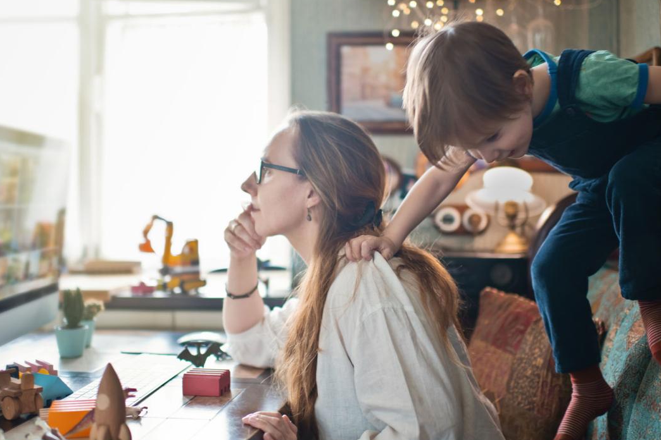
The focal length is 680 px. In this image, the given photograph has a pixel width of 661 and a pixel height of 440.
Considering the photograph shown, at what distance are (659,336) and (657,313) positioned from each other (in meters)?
0.04

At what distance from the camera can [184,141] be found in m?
3.53

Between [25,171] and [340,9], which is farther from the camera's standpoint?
[340,9]

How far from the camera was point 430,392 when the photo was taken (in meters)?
1.12

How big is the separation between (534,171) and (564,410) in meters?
1.48

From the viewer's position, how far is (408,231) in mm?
1394

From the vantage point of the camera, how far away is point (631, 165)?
122cm

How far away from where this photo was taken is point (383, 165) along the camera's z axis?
4.88ft

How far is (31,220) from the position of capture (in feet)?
5.60

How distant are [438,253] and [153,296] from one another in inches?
49.7

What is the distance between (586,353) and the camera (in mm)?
1393

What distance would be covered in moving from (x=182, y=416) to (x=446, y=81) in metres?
0.75

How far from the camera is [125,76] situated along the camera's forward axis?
3556mm

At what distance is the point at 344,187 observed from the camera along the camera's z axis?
1.44m

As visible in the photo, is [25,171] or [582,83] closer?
[582,83]

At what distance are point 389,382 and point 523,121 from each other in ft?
1.78

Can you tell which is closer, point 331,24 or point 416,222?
point 416,222

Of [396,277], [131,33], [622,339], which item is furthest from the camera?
[131,33]

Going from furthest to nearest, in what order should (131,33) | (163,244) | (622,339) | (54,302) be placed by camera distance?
(131,33) > (163,244) > (54,302) > (622,339)

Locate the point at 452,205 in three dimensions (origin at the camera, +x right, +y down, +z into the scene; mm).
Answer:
(536, -63, 2990)

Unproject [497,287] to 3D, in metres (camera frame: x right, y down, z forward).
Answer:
(0.64, 0.26, 2.60)

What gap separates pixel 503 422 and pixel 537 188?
4.71ft

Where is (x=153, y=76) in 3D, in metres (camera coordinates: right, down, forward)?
(-0.92, -0.75, 3.54)
